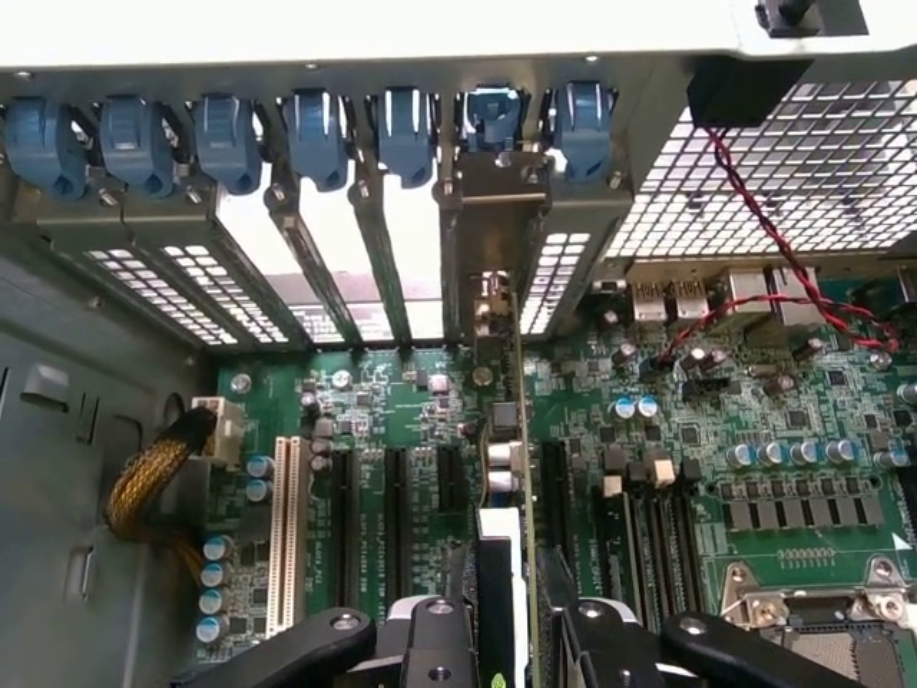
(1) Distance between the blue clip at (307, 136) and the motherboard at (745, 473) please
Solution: 20.3 cm
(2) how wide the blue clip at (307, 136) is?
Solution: 1.2 cm
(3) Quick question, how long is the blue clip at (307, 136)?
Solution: 2.2 cm
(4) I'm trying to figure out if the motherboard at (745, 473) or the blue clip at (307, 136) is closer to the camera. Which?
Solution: The blue clip
